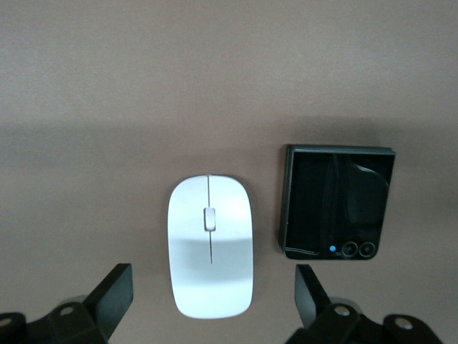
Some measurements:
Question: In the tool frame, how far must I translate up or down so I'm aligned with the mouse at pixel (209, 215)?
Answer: up by 1.4in

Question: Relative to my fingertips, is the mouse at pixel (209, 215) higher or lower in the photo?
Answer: higher

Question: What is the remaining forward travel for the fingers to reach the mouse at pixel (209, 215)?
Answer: 0.7in

